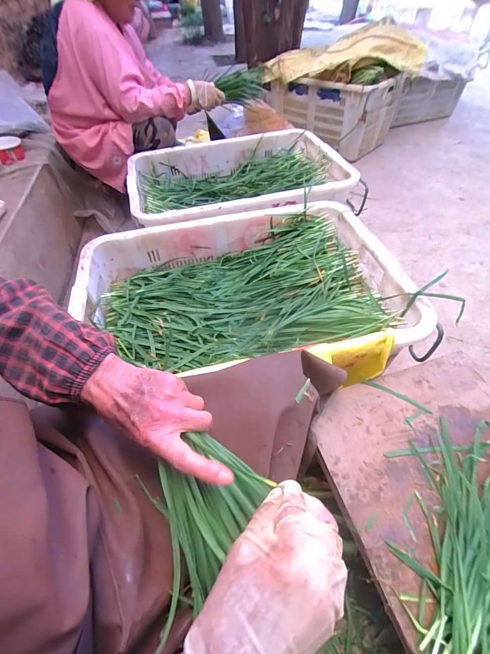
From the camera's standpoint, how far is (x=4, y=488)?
0.214 meters

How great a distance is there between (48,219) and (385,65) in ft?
5.501

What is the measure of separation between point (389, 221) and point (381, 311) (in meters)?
0.969

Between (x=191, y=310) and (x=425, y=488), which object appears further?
(x=191, y=310)

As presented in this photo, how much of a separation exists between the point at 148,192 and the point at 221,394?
882mm

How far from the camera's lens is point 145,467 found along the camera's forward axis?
1.283 feet

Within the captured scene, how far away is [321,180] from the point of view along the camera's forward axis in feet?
3.204

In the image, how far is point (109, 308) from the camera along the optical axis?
0.705 metres

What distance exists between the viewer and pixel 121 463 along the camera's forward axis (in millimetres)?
389

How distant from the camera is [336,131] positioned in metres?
1.649

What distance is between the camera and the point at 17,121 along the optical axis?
3.812ft

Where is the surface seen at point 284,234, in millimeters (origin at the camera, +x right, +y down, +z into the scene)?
(107, -249, 825)

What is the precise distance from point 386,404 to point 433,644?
301 mm

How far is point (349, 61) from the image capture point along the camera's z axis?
4.685 ft

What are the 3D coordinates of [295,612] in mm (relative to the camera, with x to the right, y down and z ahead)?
(30, 171, 184)

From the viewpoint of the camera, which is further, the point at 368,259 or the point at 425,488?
the point at 368,259

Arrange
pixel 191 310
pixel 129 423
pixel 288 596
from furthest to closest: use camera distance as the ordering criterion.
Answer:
pixel 191 310 > pixel 129 423 > pixel 288 596

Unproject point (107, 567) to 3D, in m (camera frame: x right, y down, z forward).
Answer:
(-0.133, 0.233, 0.297)

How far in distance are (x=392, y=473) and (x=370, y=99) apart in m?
1.756

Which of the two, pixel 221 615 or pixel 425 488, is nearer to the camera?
pixel 221 615

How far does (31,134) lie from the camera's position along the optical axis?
117.0cm

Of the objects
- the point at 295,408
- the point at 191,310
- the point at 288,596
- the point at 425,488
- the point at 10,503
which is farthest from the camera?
the point at 191,310

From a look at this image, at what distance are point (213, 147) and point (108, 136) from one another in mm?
358
